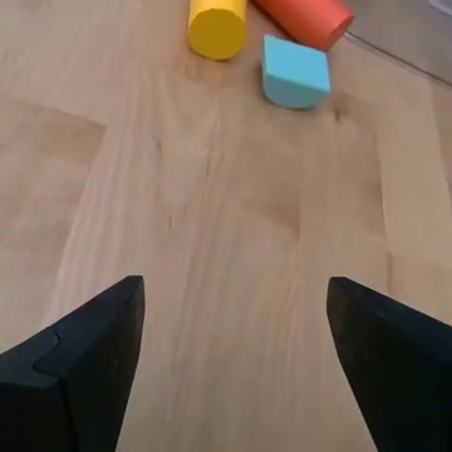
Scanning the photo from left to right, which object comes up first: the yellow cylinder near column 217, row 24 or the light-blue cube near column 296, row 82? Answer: The yellow cylinder.
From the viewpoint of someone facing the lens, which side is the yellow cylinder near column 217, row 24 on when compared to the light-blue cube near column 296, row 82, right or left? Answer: Right.
